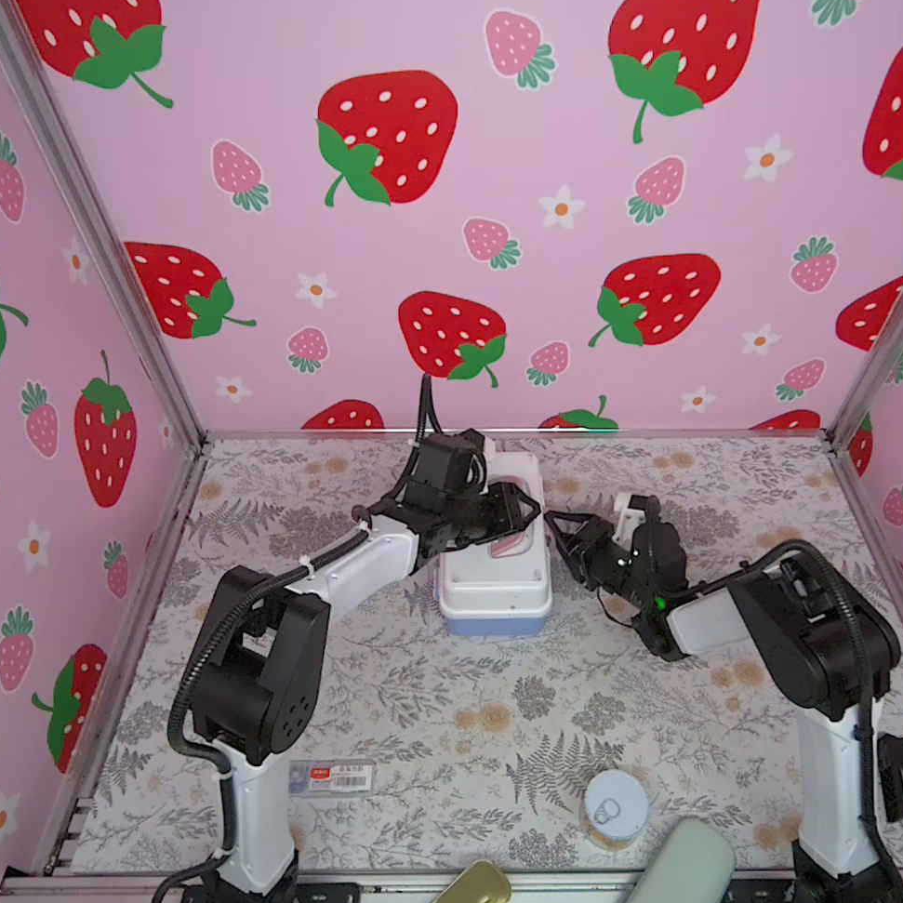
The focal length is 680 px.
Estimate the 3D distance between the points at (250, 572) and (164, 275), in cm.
68.1
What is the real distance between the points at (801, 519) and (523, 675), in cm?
54.9
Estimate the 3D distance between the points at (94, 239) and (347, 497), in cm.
51.6
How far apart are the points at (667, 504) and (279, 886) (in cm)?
79.1
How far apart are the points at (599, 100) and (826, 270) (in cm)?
44.4
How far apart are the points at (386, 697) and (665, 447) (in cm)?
66.4
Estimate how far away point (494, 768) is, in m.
0.868
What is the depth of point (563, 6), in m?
0.777
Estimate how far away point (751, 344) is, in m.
1.135
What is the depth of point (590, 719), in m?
0.906
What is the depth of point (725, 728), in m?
0.900
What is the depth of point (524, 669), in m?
0.955
